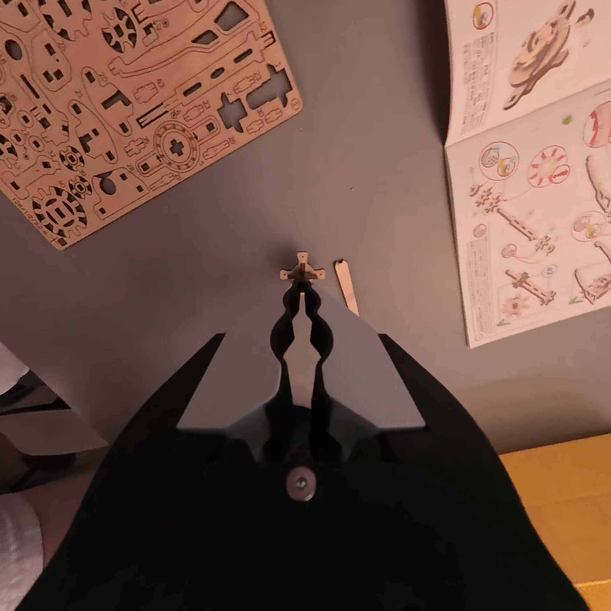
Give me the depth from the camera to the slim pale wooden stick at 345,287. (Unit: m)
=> 0.185 m
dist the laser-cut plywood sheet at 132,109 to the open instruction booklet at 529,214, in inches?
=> 9.6 in
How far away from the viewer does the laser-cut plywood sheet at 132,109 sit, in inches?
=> 5.4 in
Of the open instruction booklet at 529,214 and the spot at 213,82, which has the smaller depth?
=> The spot at 213,82
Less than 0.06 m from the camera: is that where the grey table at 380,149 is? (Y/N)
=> N
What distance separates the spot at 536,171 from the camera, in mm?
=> 155 mm
